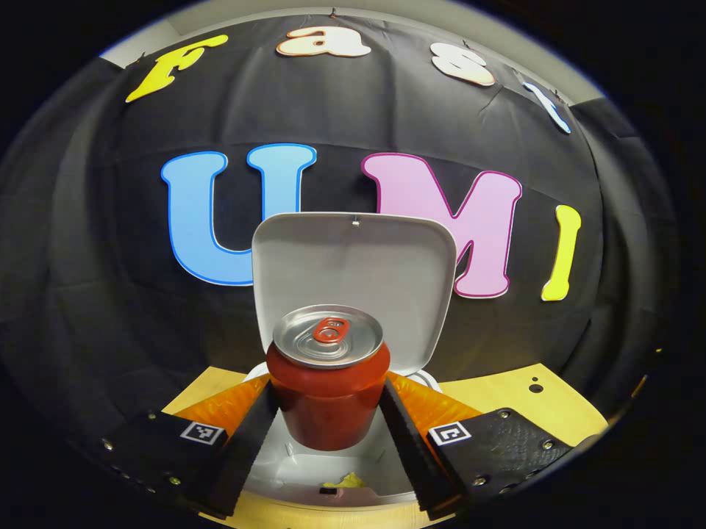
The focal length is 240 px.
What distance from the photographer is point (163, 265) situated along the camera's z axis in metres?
0.410

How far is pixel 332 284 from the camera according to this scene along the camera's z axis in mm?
222

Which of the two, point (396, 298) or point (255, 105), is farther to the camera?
point (255, 105)

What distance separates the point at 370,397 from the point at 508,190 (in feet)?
1.740

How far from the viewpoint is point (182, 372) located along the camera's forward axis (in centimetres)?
48.7

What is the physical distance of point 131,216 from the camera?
0.371 m

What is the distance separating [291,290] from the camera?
0.220m

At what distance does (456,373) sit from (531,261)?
38.3cm

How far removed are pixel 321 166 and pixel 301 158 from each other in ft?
0.132

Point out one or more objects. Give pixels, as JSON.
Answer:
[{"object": "crumpled paper", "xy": [348, 481]}]

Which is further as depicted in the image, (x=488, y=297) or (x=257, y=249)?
(x=488, y=297)

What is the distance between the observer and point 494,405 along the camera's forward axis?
43.2cm

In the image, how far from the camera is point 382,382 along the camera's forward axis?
4.14 inches

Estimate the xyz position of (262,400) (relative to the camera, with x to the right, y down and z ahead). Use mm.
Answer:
(-45, 80, 96)

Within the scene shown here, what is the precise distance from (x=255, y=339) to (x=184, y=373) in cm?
32.2

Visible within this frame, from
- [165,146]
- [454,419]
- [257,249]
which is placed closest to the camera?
[454,419]

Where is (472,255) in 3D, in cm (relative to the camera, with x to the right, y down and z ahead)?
(24.7, -2.3, 44.1)

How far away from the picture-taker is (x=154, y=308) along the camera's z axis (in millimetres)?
437
